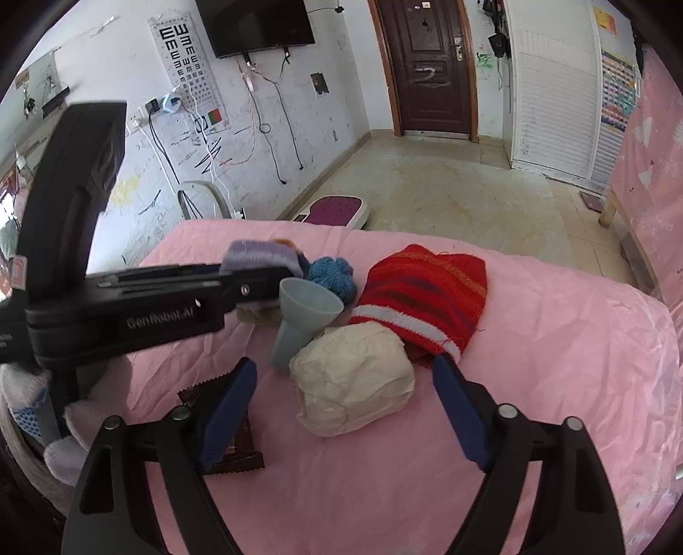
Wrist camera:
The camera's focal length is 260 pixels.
1. Where along the depth axis is the pink tablecloth @ (534,384), counting from the camera? Tell me briefly. Don't guess: give absent if it isn't shown.
The camera is 0.102m from the pink tablecloth @ (534,384).
2. Give a pixel on a blue knitted ball, and its distance along the optical axis in meters. Don't guess: give absent if it isn't shown.
(335,276), 0.151m
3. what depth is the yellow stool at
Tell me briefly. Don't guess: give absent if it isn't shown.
absent
4. Estimate the true distance between the light blue plastic cup @ (303,320) and the spot at (513,467). Tell me briefly. Don't guess: give absent if it isn't shown.
About 0.108m, straight-line.
5. What depth would a depth sensor at the camera report for the crumpled cream paper ball? Tell me briefly. Don't guess: give absent if it isn't shown.
It's roughly 0.099m from the lens.
